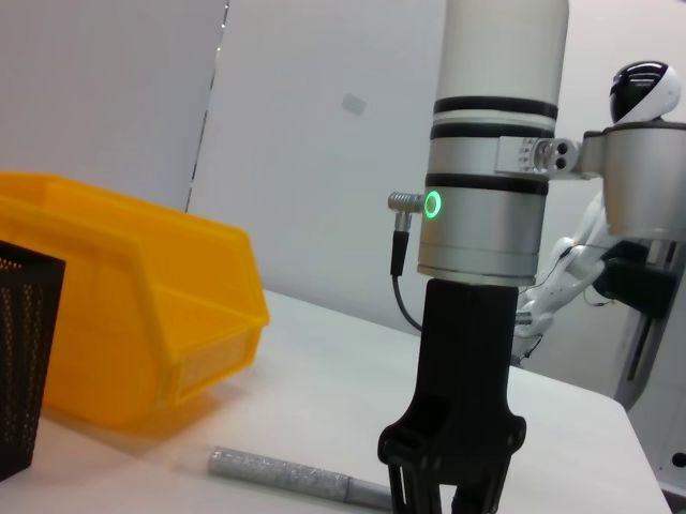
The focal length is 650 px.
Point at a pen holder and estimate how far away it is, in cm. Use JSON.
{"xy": [32, 275], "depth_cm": 30.1}
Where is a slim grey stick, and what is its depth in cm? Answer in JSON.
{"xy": [227, 463], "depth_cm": 37.1}
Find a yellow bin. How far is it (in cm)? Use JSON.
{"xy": [127, 299], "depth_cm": 37.2}
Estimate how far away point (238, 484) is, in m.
0.370
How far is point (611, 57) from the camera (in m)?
2.216
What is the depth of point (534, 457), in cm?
51.5
